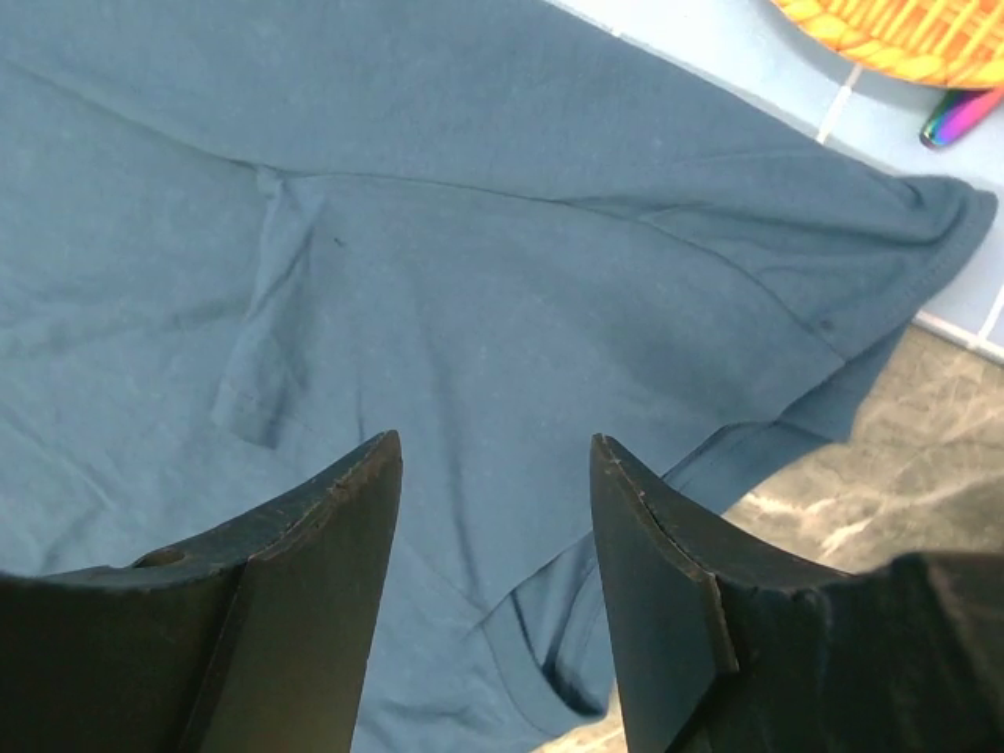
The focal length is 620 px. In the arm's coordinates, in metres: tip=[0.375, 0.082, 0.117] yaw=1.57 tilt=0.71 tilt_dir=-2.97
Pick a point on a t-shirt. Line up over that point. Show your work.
T-shirt: at (468, 226)
Where the gripper would land: (542, 374)
Error right in the picture ≈ -0.028 m
Error up in the picture ≈ 0.059 m
Picture right, in the arm's axes = (cos(yaw), sin(yaw)) = (cos(1.57), sin(1.57)) = (0.001, 1.000)
Picture up, in the arm's axes = (-sin(yaw), cos(yaw)) = (-1.000, 0.001)
Move = error right × picture right + error up × picture up = -0.028 × (0.001, 1.000) + 0.059 × (-1.000, 0.001) = (-0.059, -0.028) m
Target = tip + move = (0.375, 0.082) + (-0.059, -0.028) = (0.316, 0.054) m
Distance to move = √((-0.059)² + (-0.028)²) = 0.065 m
Lined up to begin with (within 0.02 m)? 0.065 ≥ 0.02, so no
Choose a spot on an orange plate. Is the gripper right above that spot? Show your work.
Orange plate: at (943, 43)
Where the gripper would land: (542, 374)
Error right in the picture ≈ 0.129 m
Error up in the picture ≈ 0.113 m
Picture right, in the arm's axes = (cos(yaw), sin(yaw)) = (cos(1.57), sin(1.57)) = (0.001, 1.000)
Picture up, in the arm's axes = (-sin(yaw), cos(yaw)) = (-1.000, 0.001)
Move = error right × picture right + error up × picture up = 0.129 × (0.001, 1.000) + 0.113 × (-1.000, 0.001) = (-0.113, 0.129) m
Target = tip + move = (0.375, 0.082) + (-0.113, 0.129) = (0.262, 0.211) m
Distance to move = √((-0.113)² + 0.129²) = 0.171 m
Lined up (within 0.02 m)? 0.171 ≥ 0.02, so no
